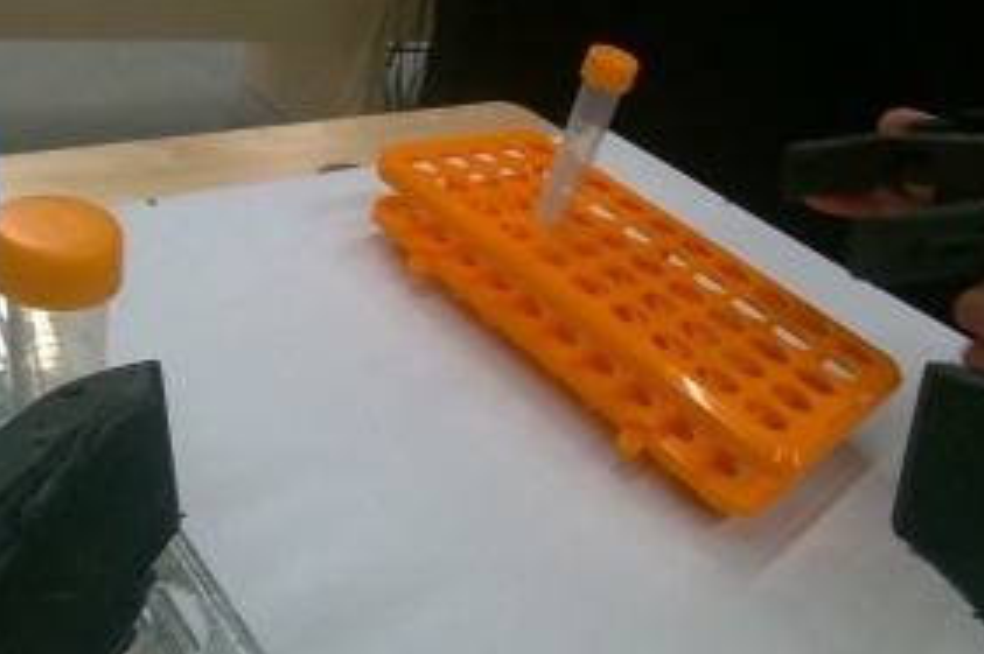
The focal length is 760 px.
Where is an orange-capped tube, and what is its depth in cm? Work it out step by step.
Location: (607, 71)
Edge pixels: (536, 221), (617, 50)
Size in pixels = √((617 − 536)² + (221 − 50)²) = 189 px
True size ≈ 8.0 cm
Depth = focal length × true size / size in pixels = 760 × 8.0 / 189 = 32.2 cm
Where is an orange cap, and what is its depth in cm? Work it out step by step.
Location: (54, 239)
Edge pixels: (54, 197), (54, 309)
Size in pixels = 309 − 197 = 112 px
True size ≈ 1.9 cm
Depth = focal length × true size / size in pixels = 760 × 1.9 / 112 = 12.9 cm
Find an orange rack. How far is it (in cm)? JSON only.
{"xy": [730, 382], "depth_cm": 29.7}
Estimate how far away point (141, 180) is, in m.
0.435
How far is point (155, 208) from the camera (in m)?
0.377
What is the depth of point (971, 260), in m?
0.245
